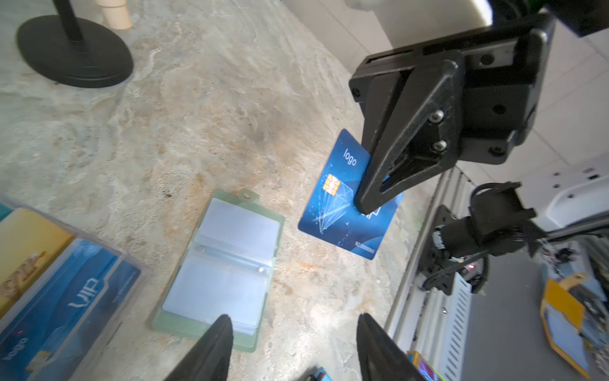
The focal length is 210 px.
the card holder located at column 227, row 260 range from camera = 25 cm.
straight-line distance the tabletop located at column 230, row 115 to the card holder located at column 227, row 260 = 23 cm.
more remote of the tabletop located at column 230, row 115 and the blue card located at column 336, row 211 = The tabletop.
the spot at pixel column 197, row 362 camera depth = 7 cm.
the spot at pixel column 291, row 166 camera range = 37 cm.
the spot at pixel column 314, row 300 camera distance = 28 cm.
